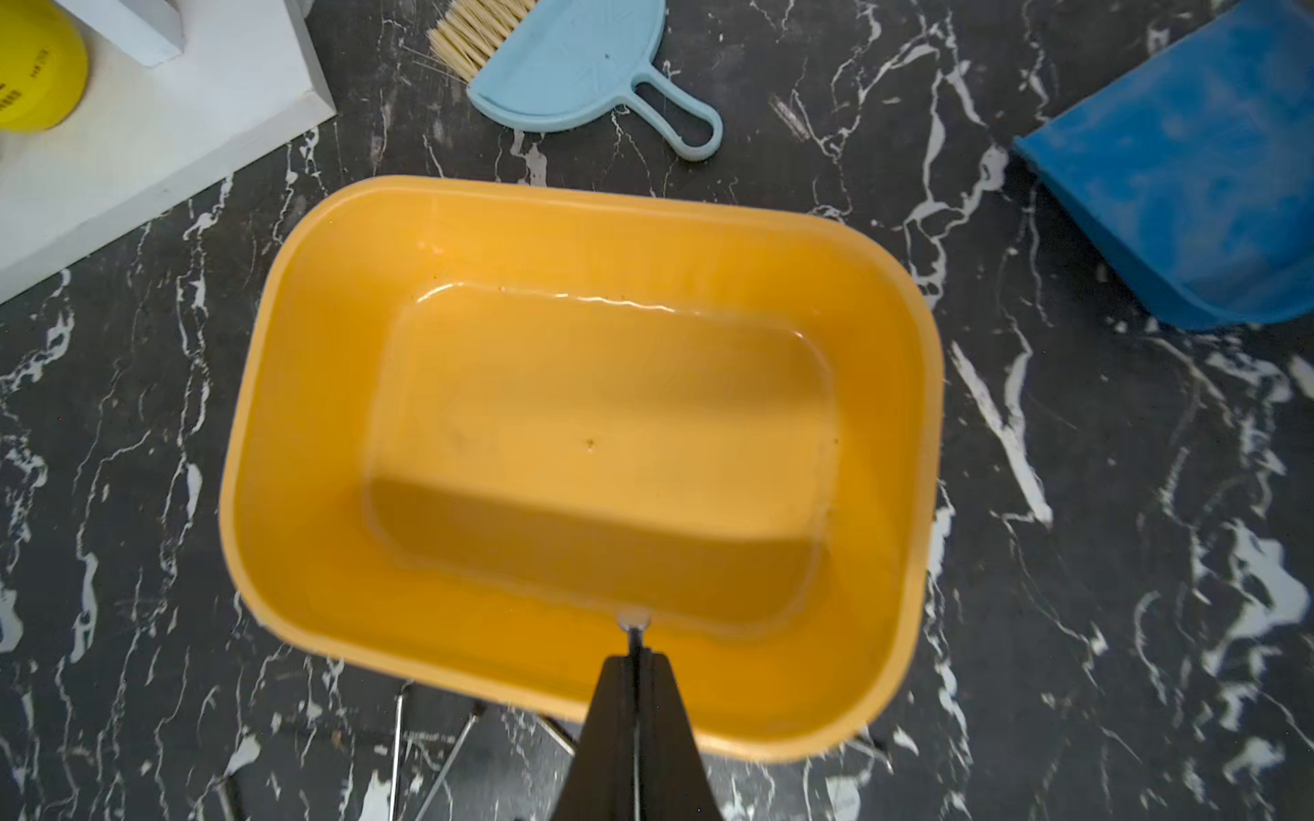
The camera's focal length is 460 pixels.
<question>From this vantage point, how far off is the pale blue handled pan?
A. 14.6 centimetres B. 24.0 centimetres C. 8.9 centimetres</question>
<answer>B</answer>
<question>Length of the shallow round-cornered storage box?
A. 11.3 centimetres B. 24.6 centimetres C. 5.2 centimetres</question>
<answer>B</answer>
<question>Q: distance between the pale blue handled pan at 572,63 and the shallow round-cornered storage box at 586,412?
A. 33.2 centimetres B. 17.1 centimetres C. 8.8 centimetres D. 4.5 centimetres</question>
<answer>B</answer>
